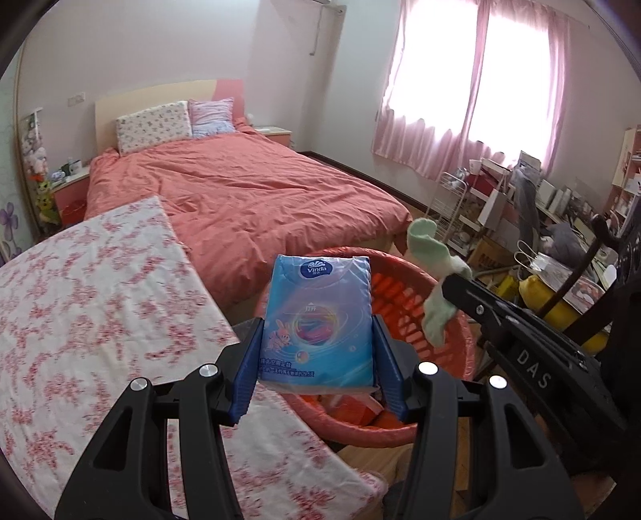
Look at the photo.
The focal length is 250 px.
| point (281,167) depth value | 1.38 m. |
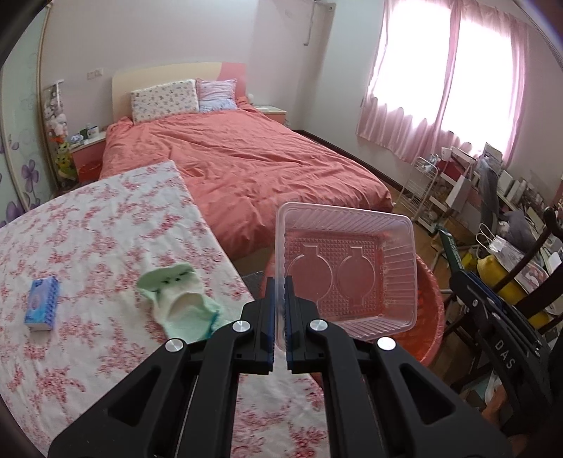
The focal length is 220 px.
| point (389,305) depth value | 0.14 m. |
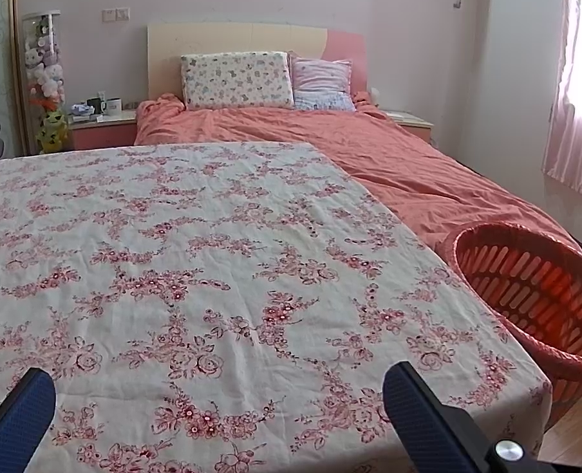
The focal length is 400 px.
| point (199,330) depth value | 0.26 m. |
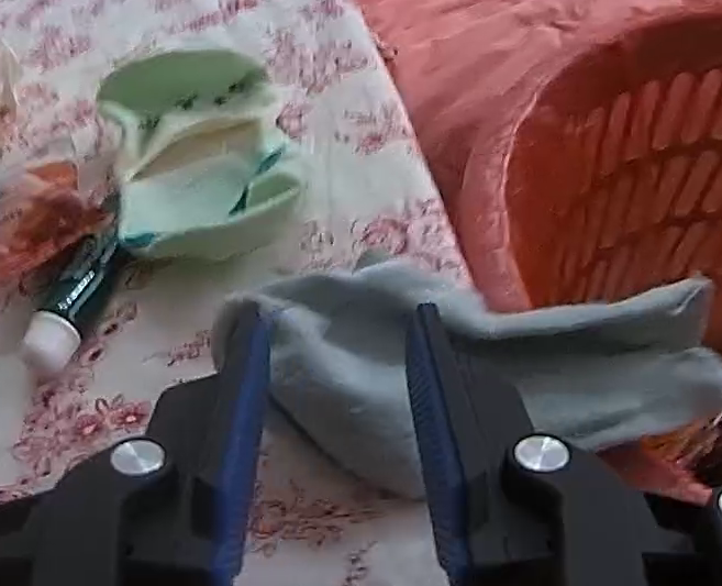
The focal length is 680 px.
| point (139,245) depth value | 0.20 m. |
